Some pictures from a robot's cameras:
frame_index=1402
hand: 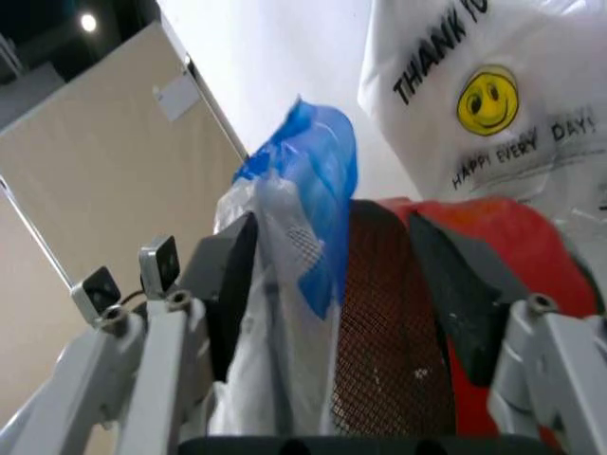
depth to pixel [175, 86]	2.30 m.
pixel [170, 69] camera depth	2.31 m.
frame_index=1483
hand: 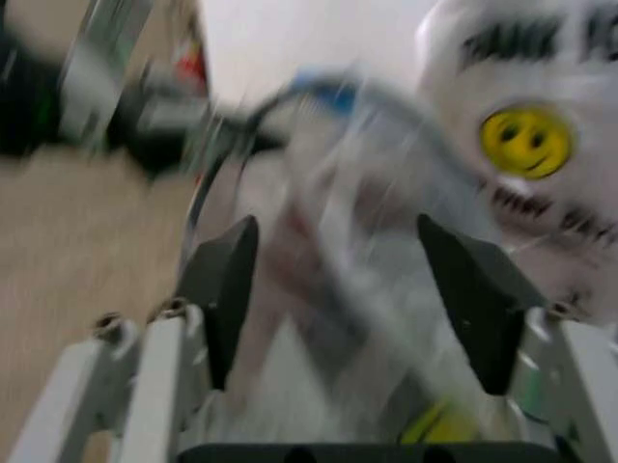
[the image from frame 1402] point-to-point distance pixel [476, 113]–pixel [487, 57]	0.07 m.
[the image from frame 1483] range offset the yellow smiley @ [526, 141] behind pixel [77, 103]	0.17 m.
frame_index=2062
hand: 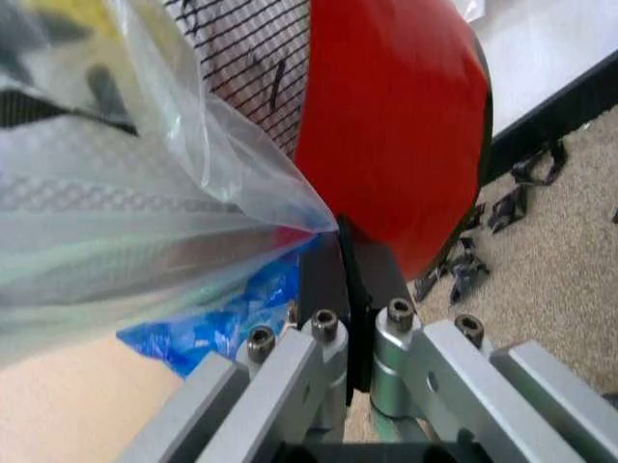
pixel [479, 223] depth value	0.47 m.
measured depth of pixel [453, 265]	0.47 m.
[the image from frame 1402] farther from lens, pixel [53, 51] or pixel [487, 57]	Pixel [53, 51].
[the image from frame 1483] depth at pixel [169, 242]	0.94 m.
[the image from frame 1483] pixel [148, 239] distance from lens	0.95 m.
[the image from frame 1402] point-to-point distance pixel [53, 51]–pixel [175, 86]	2.49 m.
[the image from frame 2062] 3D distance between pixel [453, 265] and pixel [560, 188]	0.15 m.
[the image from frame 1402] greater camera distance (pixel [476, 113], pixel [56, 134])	Pixel [56, 134].
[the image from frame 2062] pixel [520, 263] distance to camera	0.39 m.
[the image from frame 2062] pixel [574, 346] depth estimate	0.30 m.
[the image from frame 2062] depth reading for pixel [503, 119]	0.44 m.
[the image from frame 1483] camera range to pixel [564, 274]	0.35 m.
